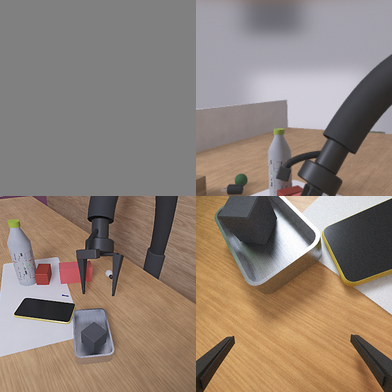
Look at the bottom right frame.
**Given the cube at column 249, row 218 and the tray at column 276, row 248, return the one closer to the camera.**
The cube.

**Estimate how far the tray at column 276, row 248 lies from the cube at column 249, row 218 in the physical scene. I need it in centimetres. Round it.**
4 cm.

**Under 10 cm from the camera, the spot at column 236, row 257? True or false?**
False.

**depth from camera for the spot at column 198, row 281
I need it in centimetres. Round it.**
19 cm.

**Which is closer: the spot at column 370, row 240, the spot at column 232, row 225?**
The spot at column 370, row 240.

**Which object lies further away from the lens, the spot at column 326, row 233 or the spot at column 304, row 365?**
The spot at column 326, row 233.

